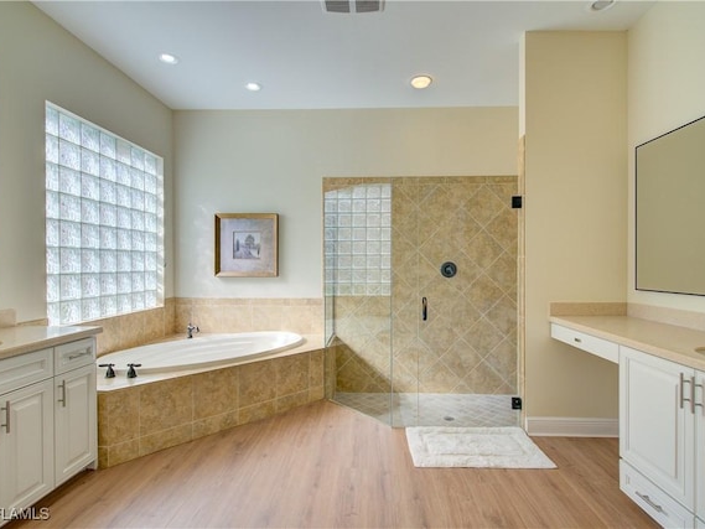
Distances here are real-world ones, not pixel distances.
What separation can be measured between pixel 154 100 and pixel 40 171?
1.52m

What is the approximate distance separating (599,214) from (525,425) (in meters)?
1.56

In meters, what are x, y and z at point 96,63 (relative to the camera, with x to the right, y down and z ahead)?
(-1.93, -1.51, 2.80)

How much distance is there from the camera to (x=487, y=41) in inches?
100

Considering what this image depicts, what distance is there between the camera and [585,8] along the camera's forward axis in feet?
7.33

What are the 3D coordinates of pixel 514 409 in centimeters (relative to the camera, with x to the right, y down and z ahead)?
(121, 108, 269)

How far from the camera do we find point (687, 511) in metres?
1.42

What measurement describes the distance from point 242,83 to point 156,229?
1637 mm

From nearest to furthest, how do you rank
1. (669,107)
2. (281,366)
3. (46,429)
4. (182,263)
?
(46,429) → (669,107) → (281,366) → (182,263)

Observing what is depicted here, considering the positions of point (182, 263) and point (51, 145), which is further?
point (182, 263)

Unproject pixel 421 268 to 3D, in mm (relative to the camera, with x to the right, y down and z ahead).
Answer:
(663, 35, 3452)

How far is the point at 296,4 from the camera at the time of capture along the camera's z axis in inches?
86.4

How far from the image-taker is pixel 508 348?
10.6 feet

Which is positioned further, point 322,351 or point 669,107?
point 322,351

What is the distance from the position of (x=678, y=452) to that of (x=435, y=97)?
10.1ft

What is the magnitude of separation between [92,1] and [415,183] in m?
2.59

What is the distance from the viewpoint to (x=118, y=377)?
7.97 ft

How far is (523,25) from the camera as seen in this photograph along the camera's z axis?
239cm

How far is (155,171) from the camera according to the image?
3.66 meters

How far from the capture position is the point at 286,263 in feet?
12.4

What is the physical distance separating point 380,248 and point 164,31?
89.8 inches

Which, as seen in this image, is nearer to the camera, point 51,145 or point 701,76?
point 701,76

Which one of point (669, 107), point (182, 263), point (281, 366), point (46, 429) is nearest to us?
point (46, 429)
